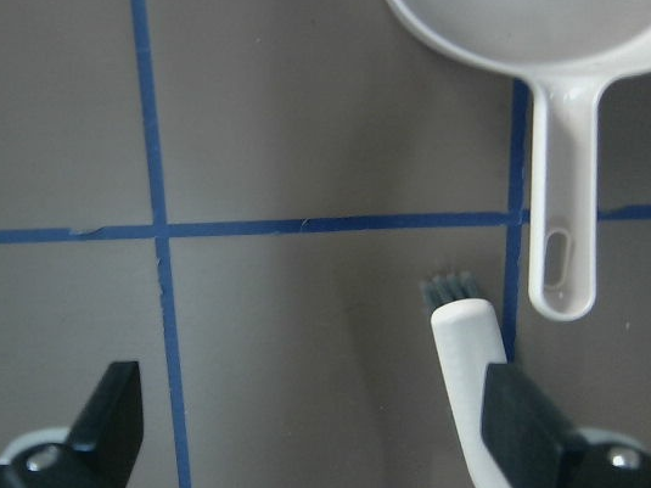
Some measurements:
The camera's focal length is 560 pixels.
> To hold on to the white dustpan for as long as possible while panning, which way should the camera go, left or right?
right
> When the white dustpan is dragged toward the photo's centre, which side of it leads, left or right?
left
